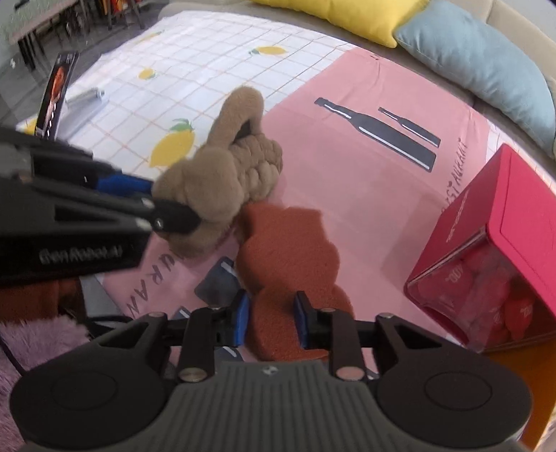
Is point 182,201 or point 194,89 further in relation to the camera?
point 194,89

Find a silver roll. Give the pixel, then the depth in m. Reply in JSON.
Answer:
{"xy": [85, 100], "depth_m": 0.314}

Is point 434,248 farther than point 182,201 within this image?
Yes

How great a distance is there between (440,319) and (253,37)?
55.2cm

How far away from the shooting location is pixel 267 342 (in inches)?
4.83

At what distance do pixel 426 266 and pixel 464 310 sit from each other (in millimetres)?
52

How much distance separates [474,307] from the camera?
0.16 meters

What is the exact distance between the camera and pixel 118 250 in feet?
0.27

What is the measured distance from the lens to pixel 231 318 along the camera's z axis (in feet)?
0.33

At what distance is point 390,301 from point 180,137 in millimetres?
288

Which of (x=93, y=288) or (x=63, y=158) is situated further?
(x=93, y=288)

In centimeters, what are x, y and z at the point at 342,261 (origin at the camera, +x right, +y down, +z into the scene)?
(5.7, 3.1, 23.0)

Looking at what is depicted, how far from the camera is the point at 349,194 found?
0.869 ft

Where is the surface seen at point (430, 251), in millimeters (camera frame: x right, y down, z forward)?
(136, 22, 212)

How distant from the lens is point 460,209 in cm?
19.1

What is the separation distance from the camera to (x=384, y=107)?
341 mm

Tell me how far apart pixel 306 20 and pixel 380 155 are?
0.47m

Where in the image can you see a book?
(56, 96)

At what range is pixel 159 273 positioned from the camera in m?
0.22
